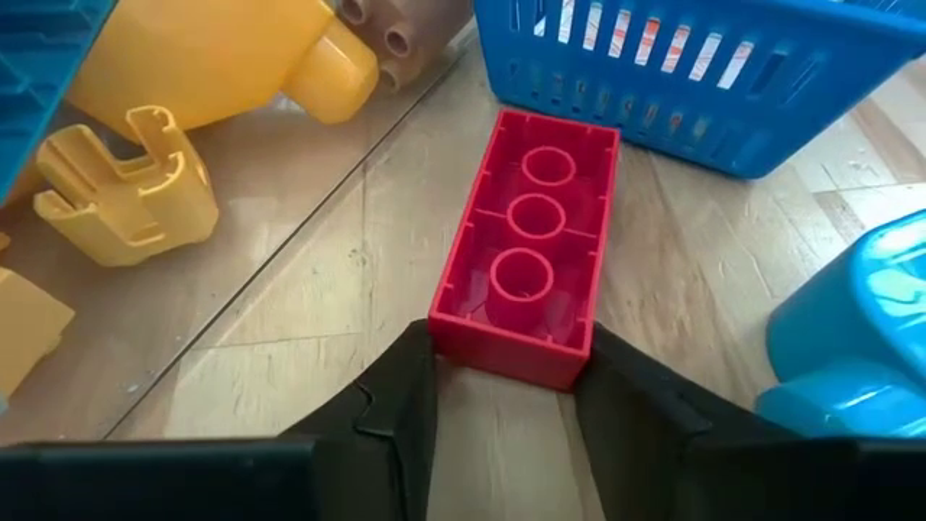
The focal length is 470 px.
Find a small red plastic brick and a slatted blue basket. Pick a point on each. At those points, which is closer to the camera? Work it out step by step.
Small red plastic brick: at (512, 308), depth ≈ 9.7 cm
Slatted blue basket: at (725, 109), depth ≈ 12.1 cm
Comparison: 9.7 < 12.1
Closer: small red plastic brick
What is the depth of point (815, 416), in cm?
8.3
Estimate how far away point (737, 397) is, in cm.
10.7
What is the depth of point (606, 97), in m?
0.137
